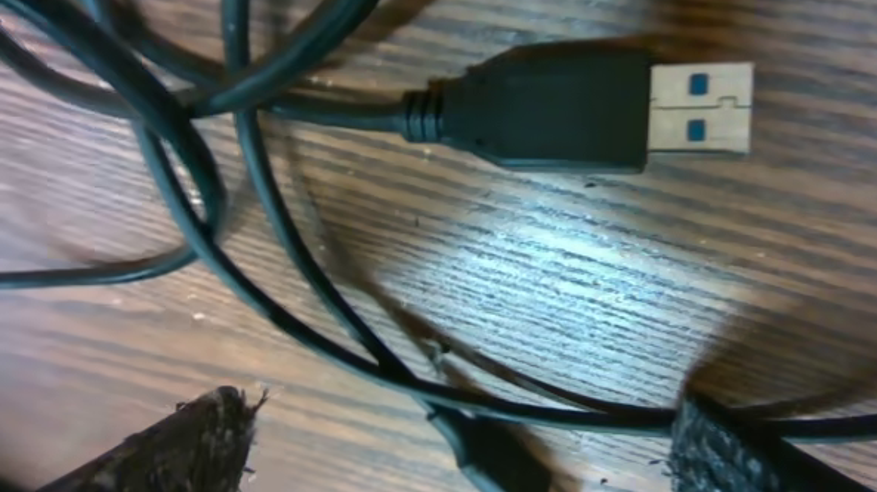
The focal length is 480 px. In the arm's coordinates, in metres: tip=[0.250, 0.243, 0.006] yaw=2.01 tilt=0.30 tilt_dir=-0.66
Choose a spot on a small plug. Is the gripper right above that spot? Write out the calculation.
Small plug: pixel (496, 463)
Where the gripper would land: (487, 359)
Offset right in the picture ≈ 0.005 m
Offset up in the picture ≈ -0.027 m
Picture right, in the arm's axes = (cos(yaw), sin(yaw)) = (cos(2.01), sin(2.01)) = (-0.425, 0.905)
Picture up, in the arm's axes = (-sin(yaw), cos(yaw)) = (-0.905, -0.425)
Move = offset right * picture right + offset up * picture up = 0.005 * (-0.425, 0.905) + (-0.027) * (-0.905, -0.425) = (0.022, 0.016) m
New position = tip + move = (0.250, 0.243) + (0.022, 0.016) = (0.272, 0.259) m
Distance to move = sqrt(0.022^2 + 0.016^2) = 0.027 m
Lined up (within 0.02 m)? 0.027 >= 0.02, so no
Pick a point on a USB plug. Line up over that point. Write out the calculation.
USB plug: pixel (593, 108)
Where the gripper would land: (487, 359)
Offset right in the picture ≈ 0.015 m
Offset up in the picture ≈ 0.060 m
Picture right, in the arm's axes = (cos(yaw), sin(yaw)) = (cos(2.01), sin(2.01)) = (-0.425, 0.905)
Picture up, in the arm's axes = (-sin(yaw), cos(yaw)) = (-0.905, -0.425)
Move = offset right * picture right + offset up * picture up = 0.015 * (-0.425, 0.905) + 0.060 * (-0.905, -0.425) = (-0.061, -0.012) m
New position = tip + move = (0.250, 0.243) + (-0.061, -0.012) = (0.189, 0.231) m
Distance to move = sqrt((-0.061)^2 + (-0.012)^2) = 0.062 m
Already lined up (within 0.02 m)? 0.062 >= 0.02, so no
